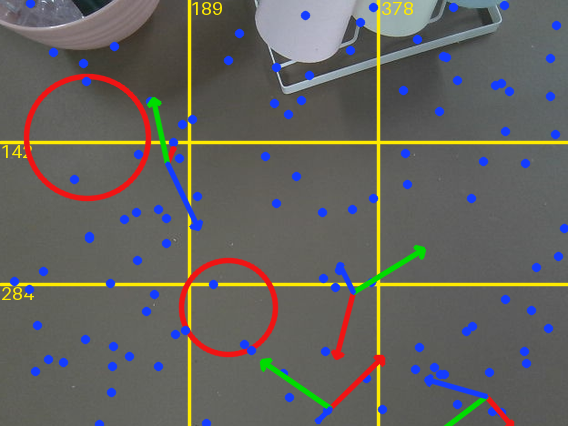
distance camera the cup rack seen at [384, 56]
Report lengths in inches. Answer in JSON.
{"estimate_in": 16.7}
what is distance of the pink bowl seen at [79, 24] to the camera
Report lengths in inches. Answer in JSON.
{"estimate_in": 14.9}
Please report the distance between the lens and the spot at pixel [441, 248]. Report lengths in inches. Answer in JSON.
{"estimate_in": 15.6}
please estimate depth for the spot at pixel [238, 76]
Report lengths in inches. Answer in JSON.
{"estimate_in": 17.5}
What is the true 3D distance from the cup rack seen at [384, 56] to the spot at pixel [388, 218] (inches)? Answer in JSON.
{"estimate_in": 6.4}
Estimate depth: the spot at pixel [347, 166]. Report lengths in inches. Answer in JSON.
{"estimate_in": 16.4}
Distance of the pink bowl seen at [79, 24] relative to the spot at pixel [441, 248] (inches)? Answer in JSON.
{"estimate_in": 15.3}
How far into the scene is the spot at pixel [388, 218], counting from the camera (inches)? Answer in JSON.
{"estimate_in": 16.0}
